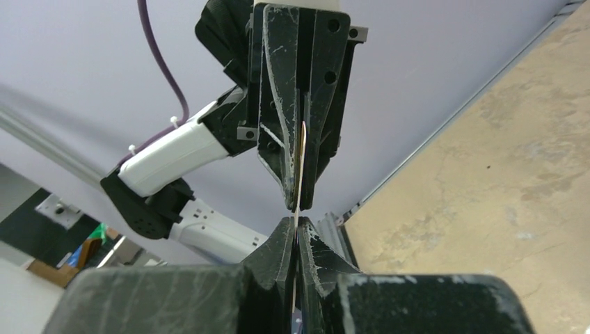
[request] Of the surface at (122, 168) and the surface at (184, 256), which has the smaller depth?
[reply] surface at (122, 168)
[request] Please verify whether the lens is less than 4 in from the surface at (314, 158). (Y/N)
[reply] N
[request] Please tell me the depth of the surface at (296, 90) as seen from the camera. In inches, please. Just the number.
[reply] 7.0
